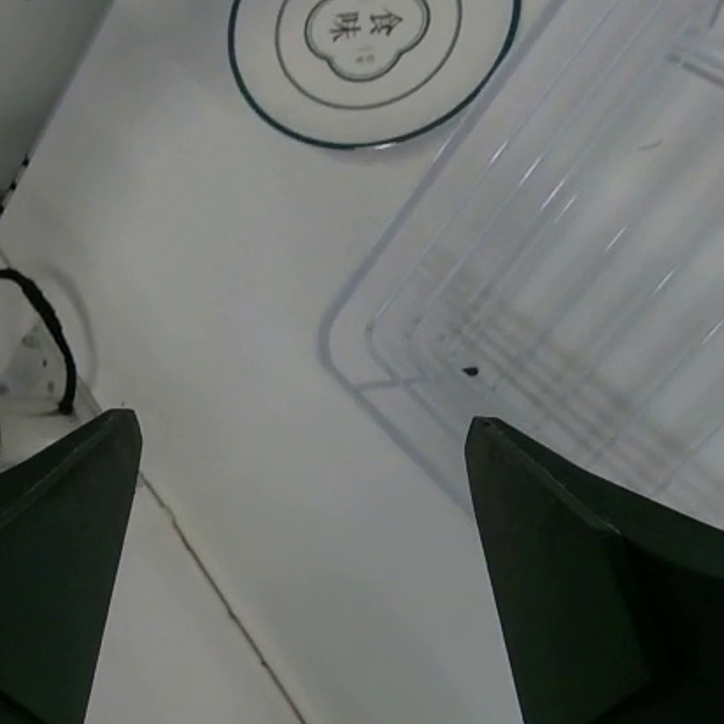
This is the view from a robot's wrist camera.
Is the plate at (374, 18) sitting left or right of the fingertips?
right
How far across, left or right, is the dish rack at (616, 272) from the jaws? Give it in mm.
right by 162 millimeters
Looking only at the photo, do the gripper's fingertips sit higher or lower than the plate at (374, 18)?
lower
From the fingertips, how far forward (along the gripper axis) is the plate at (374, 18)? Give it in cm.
37.3 centimeters
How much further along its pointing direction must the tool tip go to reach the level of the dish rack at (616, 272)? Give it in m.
0.173 meters
